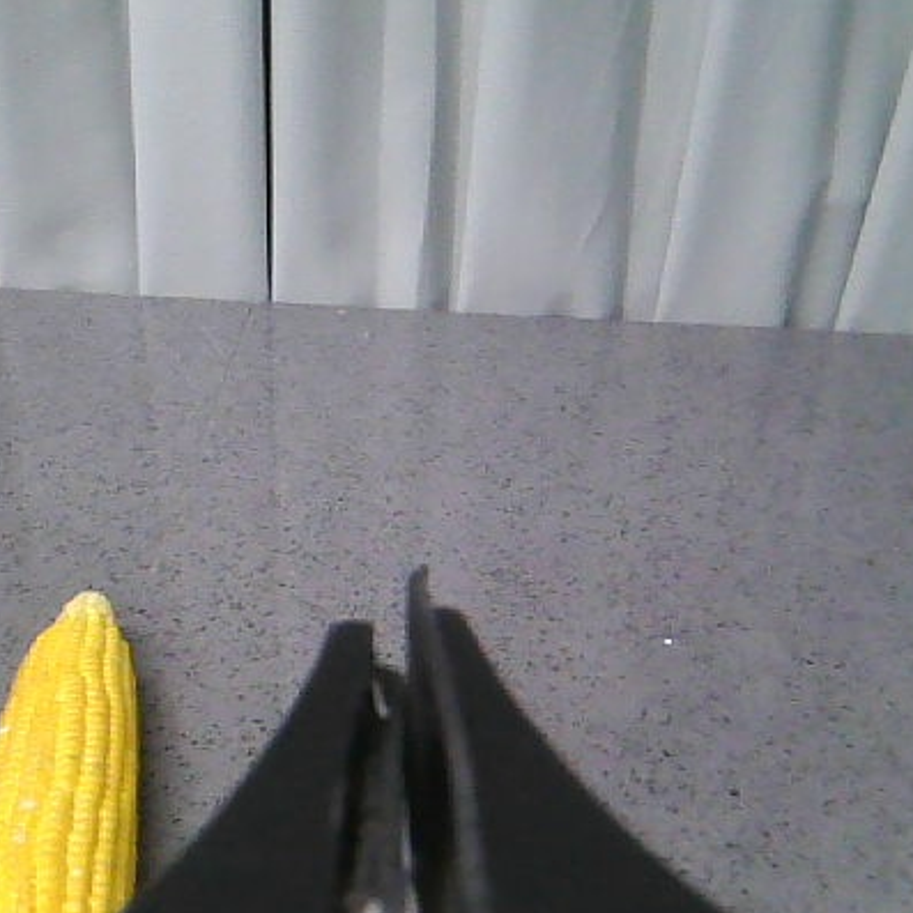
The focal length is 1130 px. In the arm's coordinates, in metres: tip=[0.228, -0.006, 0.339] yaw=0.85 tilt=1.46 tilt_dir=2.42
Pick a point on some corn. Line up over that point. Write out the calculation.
Corn: at (47, 865)
Going straight down, the gripper lands: below the image
Offset right in the image ≈ -0.097 m
Offset up in the image ≈ 0.135 m
Image right, in the arm's axes = (cos(yaw), sin(yaw)) = (cos(0.85), sin(0.85)) = (0.660, 0.751)
Image up, in the arm's axes = (-sin(yaw), cos(yaw)) = (-0.751, 0.660)
Move = offset right × image right + offset up × image up = -0.097 × (0.660, 0.751) + 0.135 × (-0.751, 0.660) = (-0.165, 0.016) m
New position = tip + move = (0.228, -0.006) + (-0.165, 0.016) = (0.063, 0.010) m
Length of the move = √((-0.165)² + 0.016²) = 0.166 m
Lined up before the move (within 0.02 m)? 0.166 ≥ 0.02, so no
